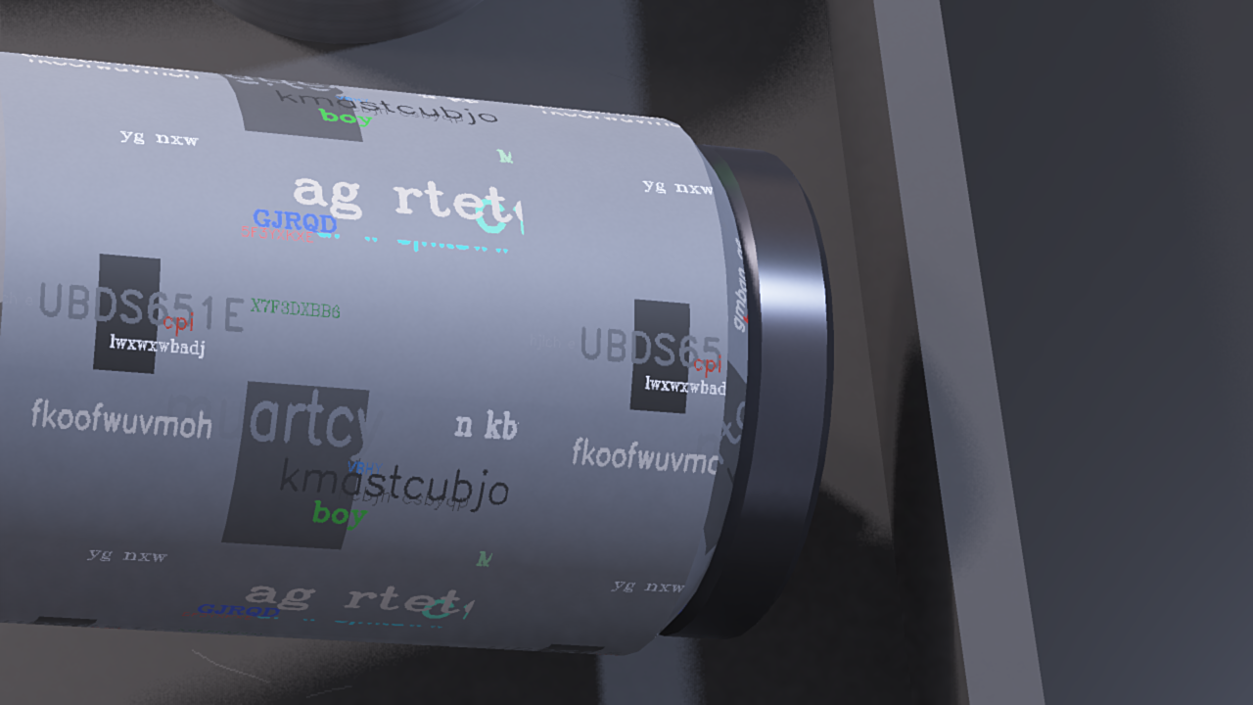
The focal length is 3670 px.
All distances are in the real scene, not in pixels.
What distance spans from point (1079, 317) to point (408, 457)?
19.6cm

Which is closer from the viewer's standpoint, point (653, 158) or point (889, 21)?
point (653, 158)

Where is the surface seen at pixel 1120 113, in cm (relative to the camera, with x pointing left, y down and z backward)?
(-10.0, -4.8, -74.0)

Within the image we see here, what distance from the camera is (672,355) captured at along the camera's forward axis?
56.9 centimetres

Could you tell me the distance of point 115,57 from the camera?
0.745 m

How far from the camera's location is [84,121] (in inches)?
21.86

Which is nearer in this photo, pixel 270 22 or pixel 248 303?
pixel 248 303

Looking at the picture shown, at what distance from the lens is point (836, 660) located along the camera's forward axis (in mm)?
665

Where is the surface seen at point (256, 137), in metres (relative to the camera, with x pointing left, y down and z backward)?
(0.057, -0.033, -0.564)

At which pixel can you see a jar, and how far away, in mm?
[396,365], 555 mm

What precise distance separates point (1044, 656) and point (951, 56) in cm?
14.1

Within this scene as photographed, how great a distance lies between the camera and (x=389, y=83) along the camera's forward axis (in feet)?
2.430

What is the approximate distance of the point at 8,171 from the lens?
0.544 meters

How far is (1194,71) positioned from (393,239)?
0.243m

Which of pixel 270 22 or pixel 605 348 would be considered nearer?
pixel 605 348

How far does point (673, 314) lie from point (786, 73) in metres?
0.181

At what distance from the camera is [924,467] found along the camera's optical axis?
0.621 metres

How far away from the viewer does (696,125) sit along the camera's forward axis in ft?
2.410
